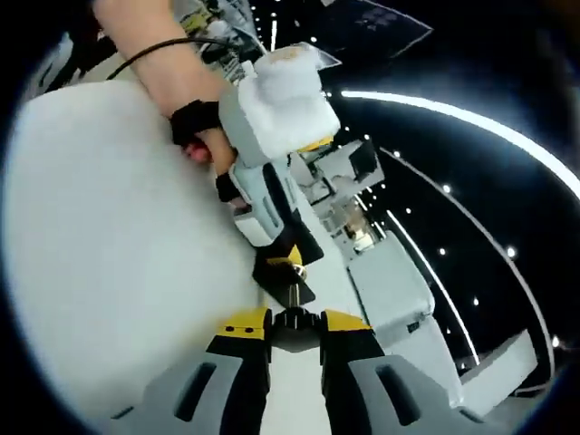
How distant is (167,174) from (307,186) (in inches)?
86.19

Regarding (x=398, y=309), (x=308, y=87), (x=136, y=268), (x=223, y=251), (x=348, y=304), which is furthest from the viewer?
(x=398, y=309)

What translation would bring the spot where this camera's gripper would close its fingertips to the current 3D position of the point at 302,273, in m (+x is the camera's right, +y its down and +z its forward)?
(-0.008, -0.007, 0.036)

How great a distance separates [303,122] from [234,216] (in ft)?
0.280

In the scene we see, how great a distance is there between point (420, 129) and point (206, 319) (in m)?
3.630

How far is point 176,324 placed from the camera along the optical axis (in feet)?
0.218

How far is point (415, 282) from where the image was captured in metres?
0.617

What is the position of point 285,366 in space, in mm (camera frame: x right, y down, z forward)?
(-10, 125, 126)

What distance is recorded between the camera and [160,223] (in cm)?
8.8

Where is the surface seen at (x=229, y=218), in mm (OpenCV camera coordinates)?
(-60, 0, 162)

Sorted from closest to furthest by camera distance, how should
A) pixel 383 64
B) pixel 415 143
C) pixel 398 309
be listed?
pixel 398 309, pixel 383 64, pixel 415 143

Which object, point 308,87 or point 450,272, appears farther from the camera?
point 450,272

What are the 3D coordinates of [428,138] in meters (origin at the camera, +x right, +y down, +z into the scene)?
(2.199, -1.361, 2.478)

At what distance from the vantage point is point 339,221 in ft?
10.070

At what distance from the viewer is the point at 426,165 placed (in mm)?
2933

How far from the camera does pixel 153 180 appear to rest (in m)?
0.094

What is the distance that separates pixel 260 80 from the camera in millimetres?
88

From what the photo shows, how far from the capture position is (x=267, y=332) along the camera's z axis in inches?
3.43

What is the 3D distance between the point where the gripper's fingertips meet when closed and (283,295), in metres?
0.036

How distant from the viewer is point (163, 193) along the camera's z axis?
9.9 cm

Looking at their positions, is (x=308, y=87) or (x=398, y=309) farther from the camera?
(x=398, y=309)

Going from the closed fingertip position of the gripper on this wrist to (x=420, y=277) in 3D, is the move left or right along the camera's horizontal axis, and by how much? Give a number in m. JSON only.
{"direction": "right", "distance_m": 0.466}

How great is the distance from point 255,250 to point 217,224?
0.158ft

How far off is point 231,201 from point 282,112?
0.077 m

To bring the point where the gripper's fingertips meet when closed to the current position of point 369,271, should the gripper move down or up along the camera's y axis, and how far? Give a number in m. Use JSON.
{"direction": "down", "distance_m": 0.183}

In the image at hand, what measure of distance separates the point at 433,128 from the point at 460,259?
2.621 meters

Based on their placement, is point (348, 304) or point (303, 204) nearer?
point (348, 304)
